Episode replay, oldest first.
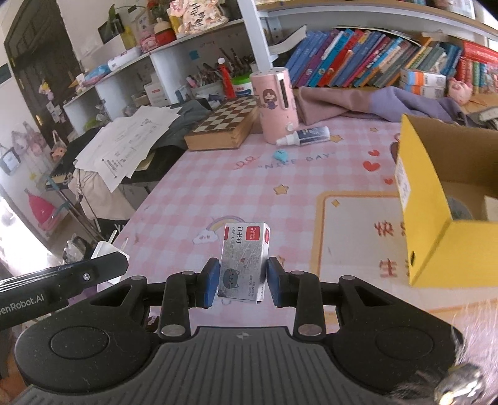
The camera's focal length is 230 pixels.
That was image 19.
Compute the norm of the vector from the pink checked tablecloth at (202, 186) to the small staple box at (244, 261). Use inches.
13.6 inches
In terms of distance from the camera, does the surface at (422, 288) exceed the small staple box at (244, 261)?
yes
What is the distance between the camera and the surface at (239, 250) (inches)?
5.4 inches
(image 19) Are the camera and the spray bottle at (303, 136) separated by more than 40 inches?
no
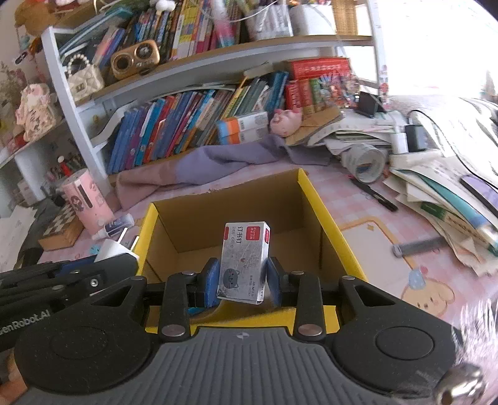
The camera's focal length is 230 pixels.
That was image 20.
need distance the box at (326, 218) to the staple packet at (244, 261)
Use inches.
5.7 inches
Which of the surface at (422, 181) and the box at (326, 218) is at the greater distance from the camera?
the surface at (422, 181)
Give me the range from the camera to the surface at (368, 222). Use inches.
14.6 inches
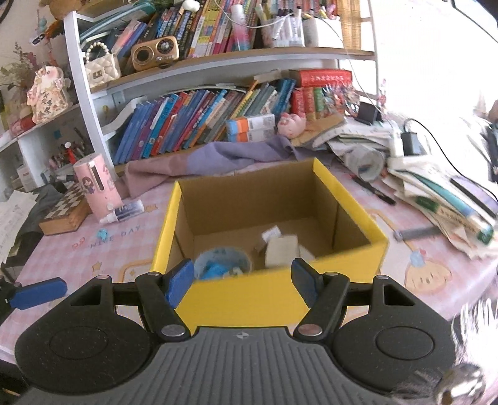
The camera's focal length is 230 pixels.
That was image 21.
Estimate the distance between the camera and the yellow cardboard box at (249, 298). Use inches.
8.2 inches
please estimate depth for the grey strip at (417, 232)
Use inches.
13.4 inches
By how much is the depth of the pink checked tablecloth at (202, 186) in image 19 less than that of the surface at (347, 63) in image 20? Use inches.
5.8 inches
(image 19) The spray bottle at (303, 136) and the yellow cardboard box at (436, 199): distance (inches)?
13.0 inches
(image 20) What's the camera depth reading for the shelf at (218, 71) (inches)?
28.4 inches
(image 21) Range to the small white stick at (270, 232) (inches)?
13.1 inches
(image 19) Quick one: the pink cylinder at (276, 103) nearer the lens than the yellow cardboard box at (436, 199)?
no
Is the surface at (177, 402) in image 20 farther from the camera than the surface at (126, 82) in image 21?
no
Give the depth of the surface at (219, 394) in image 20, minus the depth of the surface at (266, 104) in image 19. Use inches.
-16.1 inches
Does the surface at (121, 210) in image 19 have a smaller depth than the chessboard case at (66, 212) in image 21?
no
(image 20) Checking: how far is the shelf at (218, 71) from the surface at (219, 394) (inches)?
33.9 inches
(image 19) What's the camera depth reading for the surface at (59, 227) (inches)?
74.5 inches
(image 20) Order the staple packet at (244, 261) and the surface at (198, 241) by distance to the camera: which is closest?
the staple packet at (244, 261)
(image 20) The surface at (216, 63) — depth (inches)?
27.4 inches
